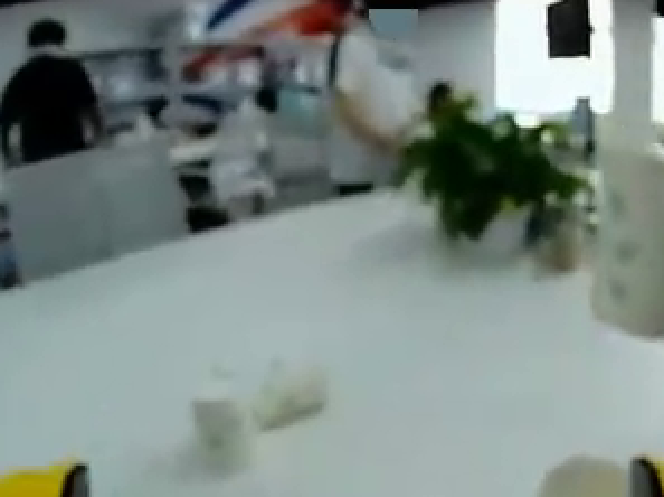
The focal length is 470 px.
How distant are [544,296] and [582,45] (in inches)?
64.05

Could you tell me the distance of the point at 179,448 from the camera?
447 millimetres

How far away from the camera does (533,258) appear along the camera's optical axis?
2.969 ft

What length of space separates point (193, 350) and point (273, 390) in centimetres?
21.9

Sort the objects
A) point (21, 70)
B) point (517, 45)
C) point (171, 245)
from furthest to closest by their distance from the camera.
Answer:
1. point (517, 45)
2. point (21, 70)
3. point (171, 245)

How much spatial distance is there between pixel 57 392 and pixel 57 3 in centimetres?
506.0

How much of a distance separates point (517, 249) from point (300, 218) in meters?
0.600

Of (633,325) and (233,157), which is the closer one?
(633,325)

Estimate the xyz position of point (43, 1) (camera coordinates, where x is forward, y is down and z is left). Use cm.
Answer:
(382.4, -259.3, 302.5)

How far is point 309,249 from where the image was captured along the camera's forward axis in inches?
40.38

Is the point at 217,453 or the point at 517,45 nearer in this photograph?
the point at 217,453

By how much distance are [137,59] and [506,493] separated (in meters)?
5.342

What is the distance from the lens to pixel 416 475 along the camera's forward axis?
0.400 m

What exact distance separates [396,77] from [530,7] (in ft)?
16.868

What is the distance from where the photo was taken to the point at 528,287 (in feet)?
2.549

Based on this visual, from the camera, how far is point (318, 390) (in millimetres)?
492

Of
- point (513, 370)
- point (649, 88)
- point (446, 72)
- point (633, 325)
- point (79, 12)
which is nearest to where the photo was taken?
point (633, 325)

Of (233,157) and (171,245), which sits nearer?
(171,245)

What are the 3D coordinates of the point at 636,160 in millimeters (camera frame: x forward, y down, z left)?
(169, -38, -127)

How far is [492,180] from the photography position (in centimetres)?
81.1

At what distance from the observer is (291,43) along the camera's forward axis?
227.82 inches

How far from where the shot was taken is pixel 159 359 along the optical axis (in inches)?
24.36

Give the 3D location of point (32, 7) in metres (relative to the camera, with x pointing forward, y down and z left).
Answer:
(3.761, -2.503, 3.114)
